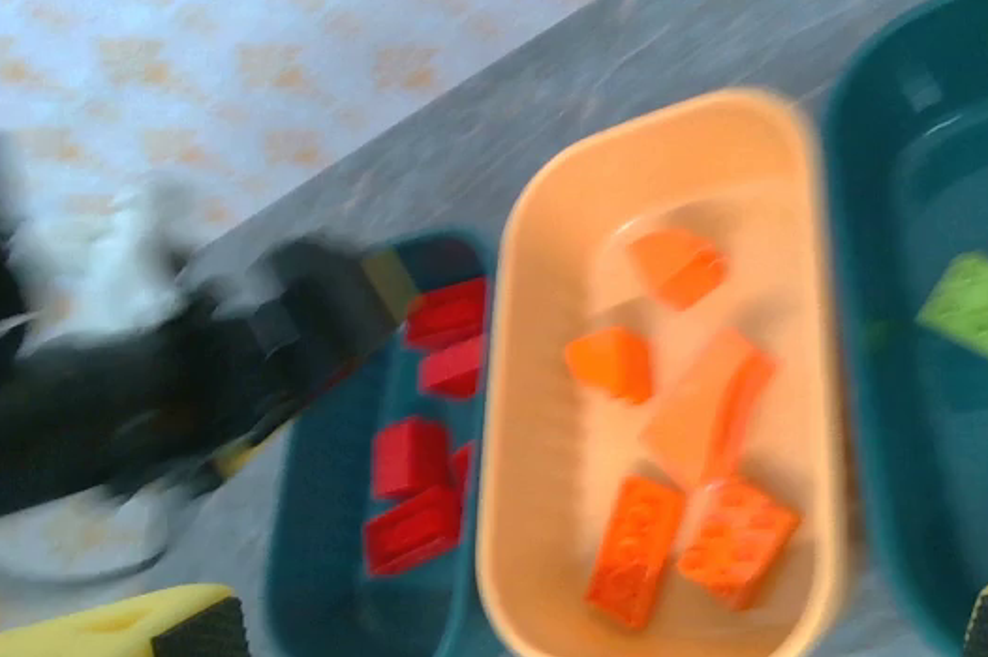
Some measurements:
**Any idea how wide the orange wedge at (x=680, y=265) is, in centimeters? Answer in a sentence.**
The estimated width of the orange wedge at (x=680, y=265) is 4.1 cm.

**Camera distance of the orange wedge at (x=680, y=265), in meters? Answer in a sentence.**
The orange wedge at (x=680, y=265) appears at a camera distance of 0.356 m.

